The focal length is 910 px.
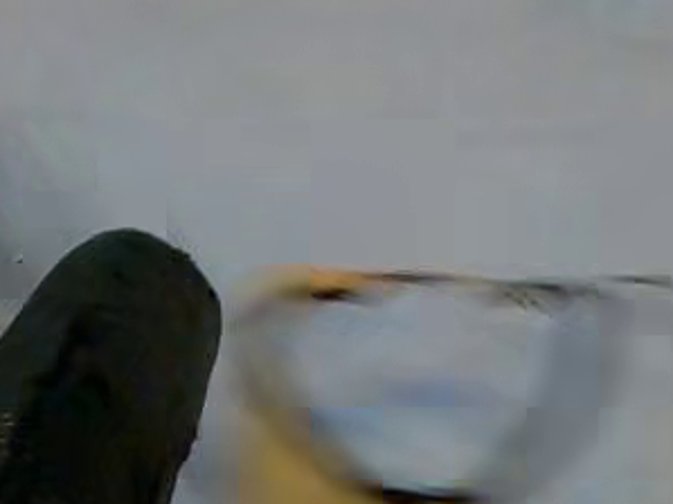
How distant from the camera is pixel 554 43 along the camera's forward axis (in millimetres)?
462

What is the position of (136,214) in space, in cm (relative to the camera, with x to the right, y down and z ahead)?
(-9.5, -1.8, 45.4)

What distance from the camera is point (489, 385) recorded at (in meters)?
0.28

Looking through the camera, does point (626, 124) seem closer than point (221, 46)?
Yes

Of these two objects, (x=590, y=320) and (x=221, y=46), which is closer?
(x=590, y=320)

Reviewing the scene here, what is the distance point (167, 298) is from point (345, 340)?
0.22m

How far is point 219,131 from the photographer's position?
479 millimetres

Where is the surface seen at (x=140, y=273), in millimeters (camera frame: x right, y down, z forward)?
(-19, 2, 93)

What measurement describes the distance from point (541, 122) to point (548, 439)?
19.0cm

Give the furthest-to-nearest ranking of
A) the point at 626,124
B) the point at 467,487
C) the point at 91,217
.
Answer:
the point at 91,217, the point at 626,124, the point at 467,487

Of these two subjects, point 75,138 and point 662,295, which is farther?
point 75,138

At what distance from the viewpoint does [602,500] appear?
239mm

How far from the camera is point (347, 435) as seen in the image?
0.29m

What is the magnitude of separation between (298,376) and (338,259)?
0.07 m

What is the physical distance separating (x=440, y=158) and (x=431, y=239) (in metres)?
0.06

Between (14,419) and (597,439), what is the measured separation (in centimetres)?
20.9

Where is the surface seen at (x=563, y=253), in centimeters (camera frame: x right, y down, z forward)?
(8.4, 0.1, 32.9)

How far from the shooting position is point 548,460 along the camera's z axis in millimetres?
253

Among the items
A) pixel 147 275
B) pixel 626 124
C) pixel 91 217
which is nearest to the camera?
pixel 147 275

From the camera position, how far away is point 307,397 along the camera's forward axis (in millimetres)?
312

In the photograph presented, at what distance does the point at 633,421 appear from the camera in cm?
24.9

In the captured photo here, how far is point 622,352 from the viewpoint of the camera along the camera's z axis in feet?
0.87

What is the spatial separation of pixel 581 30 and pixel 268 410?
270 mm
